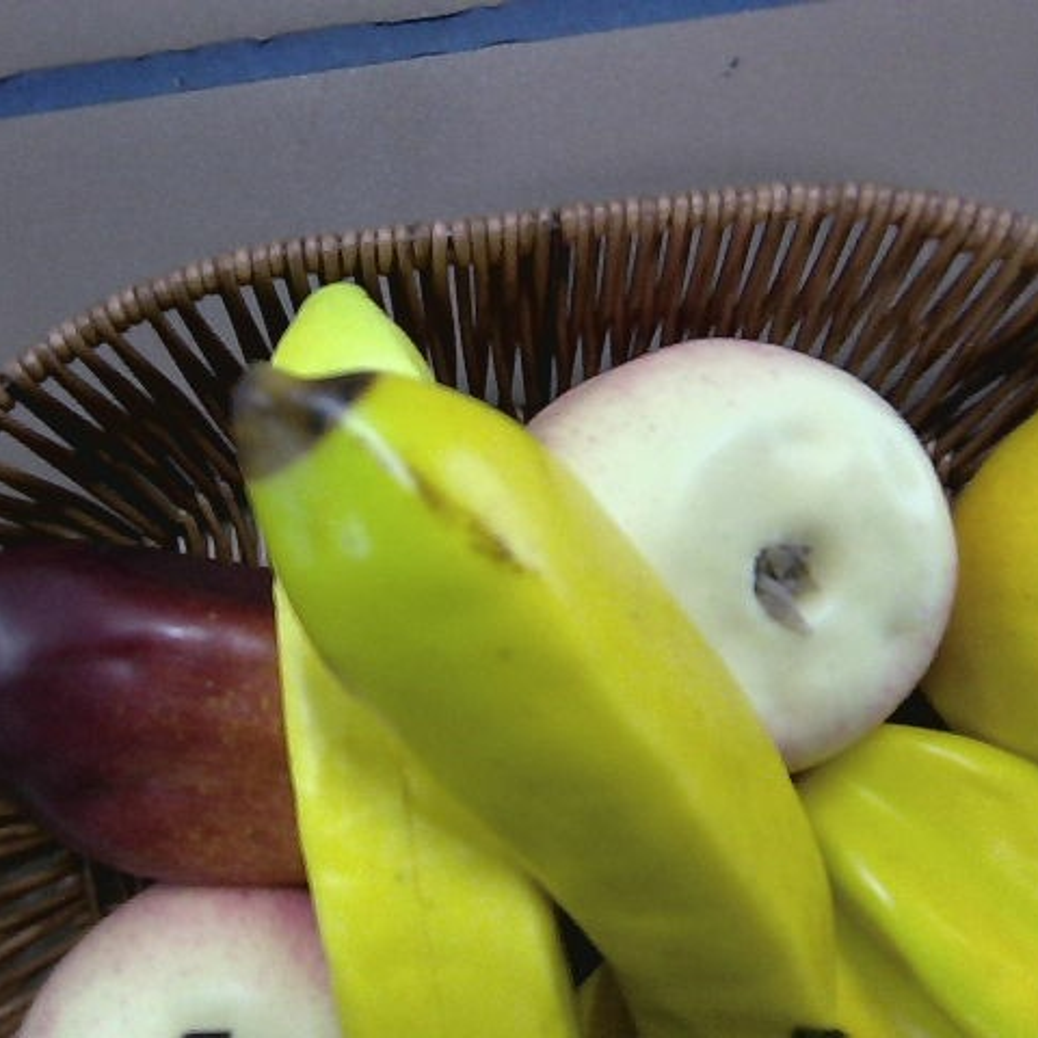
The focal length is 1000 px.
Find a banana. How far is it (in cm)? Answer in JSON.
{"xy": [466, 589], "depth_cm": 11.1}
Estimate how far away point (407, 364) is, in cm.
14.3
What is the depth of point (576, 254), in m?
0.191
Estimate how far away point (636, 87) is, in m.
0.233
